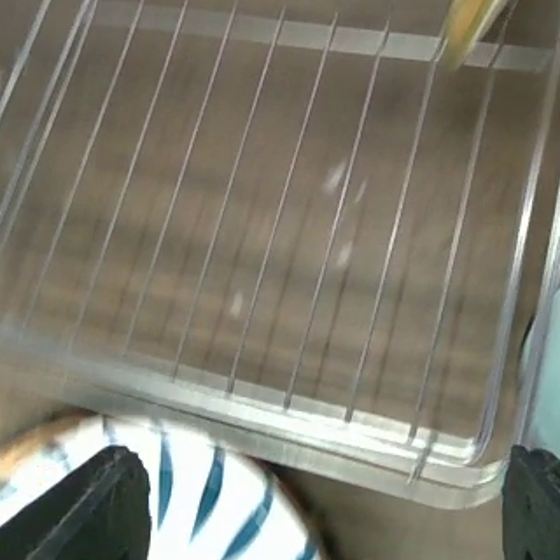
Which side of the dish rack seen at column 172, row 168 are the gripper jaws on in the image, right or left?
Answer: right
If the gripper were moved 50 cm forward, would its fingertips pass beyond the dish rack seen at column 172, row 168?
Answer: yes
